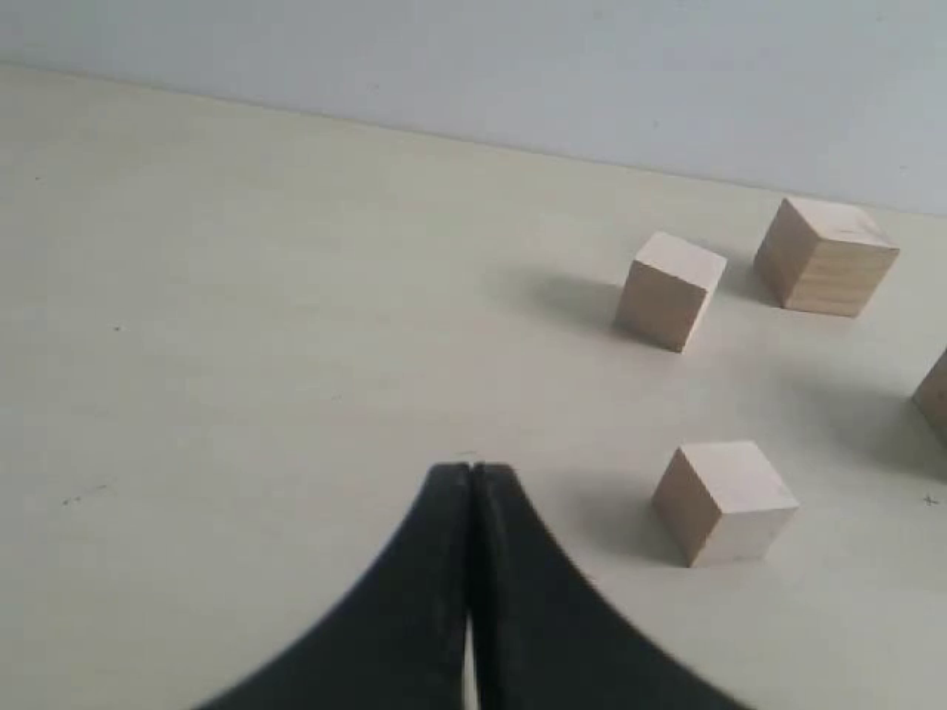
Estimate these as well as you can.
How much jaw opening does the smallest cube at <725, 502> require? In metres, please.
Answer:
0.054 metres
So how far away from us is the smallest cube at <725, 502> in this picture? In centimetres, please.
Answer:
30.9 centimetres
